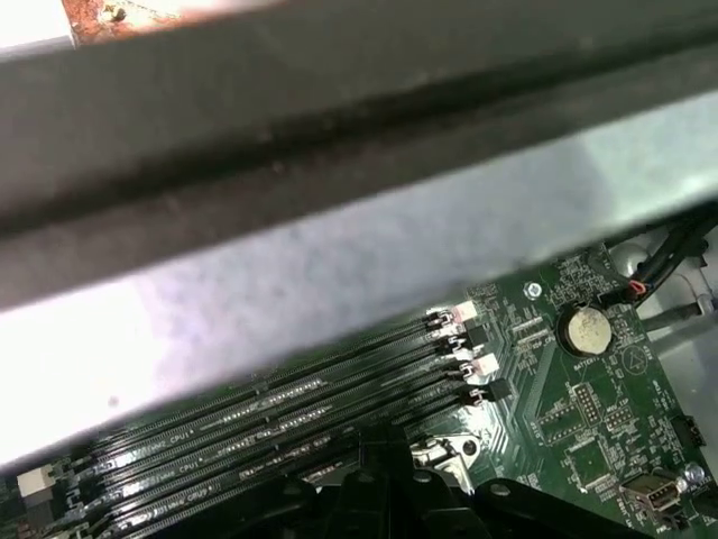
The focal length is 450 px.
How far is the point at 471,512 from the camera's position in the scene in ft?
0.290

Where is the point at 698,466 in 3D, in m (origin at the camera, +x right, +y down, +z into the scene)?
(0.143, 0.080, 0.184)

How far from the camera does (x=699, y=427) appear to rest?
0.665 feet

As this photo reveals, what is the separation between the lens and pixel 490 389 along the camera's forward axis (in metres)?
0.160

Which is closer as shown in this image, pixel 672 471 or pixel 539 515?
pixel 539 515

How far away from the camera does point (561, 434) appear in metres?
0.178

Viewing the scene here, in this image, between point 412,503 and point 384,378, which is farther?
point 384,378

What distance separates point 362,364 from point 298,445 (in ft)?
0.121

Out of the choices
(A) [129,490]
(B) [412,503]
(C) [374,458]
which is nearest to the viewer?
(B) [412,503]

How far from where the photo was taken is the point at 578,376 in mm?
185

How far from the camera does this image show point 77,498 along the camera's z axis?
13.8 cm

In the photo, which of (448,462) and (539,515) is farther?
(448,462)

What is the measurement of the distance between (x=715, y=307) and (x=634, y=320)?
0.058 metres

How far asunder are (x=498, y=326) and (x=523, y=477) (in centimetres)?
5.9

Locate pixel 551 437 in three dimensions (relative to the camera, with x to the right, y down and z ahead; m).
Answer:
(0.078, 0.065, 0.177)

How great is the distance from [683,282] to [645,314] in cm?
3.1

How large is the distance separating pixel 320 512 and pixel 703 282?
0.744 feet

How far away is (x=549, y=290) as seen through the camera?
7.50 inches

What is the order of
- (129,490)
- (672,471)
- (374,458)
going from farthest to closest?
(672,471) → (129,490) → (374,458)

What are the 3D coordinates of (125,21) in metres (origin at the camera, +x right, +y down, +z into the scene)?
(-0.103, -0.112, 0.196)

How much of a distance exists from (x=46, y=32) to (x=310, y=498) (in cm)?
22.6

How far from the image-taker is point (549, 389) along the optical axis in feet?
0.595

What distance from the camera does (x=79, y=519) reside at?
0.445 feet
